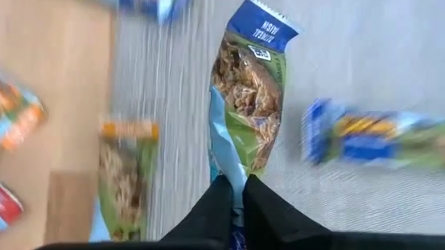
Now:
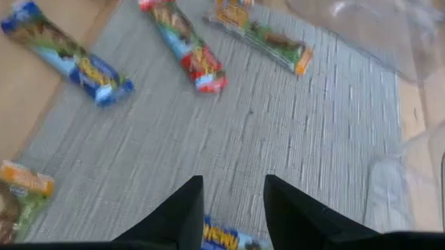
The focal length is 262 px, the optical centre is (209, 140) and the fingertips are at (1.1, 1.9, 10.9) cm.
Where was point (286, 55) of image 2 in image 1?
out of view
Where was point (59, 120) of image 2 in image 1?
[132, 58]
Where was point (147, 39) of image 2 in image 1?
out of view
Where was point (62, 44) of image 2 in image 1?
out of view
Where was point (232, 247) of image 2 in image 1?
[393, 133]
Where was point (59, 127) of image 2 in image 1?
[135, 65]
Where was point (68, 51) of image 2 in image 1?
out of view
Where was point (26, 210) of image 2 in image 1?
[143, 158]
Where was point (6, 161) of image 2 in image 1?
[102, 115]
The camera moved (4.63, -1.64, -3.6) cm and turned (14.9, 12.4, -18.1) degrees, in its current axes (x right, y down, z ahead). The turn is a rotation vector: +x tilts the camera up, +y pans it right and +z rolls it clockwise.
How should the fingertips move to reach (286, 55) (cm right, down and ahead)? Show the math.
Match in image 1: out of view, so can't triangulate
Estimated depth ≈ 31.1 cm
Right of the camera = (x − centre x) × depth ÷ focal length = (286 − 209) × 31.1 ÷ 262 = 9.1 cm
Down from the camera = (y − centre y) × depth ÷ focal length = (55 − 140) × 31.1 ÷ 262 = -10.1 cm
Offset = (right, down, depth) − fingertips = (9.1, -10.1, 31.1) − (1.1, 1.9, 10.9) = (8.0, -12.0, 20.2) cm
Between the fingers? no
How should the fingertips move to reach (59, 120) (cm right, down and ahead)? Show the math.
Match in image 1: (132, 58)
Lens distortion: small
With the camera's turn undone = (132, 58) rotated by (-14.9, -12.4, 18.1) degrees = (93, 95)
Shift in x = 93 − 59 = 34 px
Pixels from centre = 93 − 209 = -116 px
Depth = (focal length × move right − pixels from centre × move ahead) ÷ shift = (262 × 4.63 − (-116) × (-3.6)) ÷ 34 = (1213.06 − 417.6) ÷ 34 = 795.46 ÷ 34 = 23.4 cm
Right of the camera = (x − centre x) × depth ÷ focal length = (59 − 209) × 23.4 ÷ 262 = -13.4 cm
Down from the camera = (y − centre y) × depth ÷ focal length = (120 − 140) × 23.4 ÷ 262 = -1.8 cm
Offset = (right, down, depth) − fingertips = (-13.4, -1.8, 23.4) − (1.1, 1.9, 10.9) = (-14.5, -3.7, 12.5) cm
Between the fingers? no
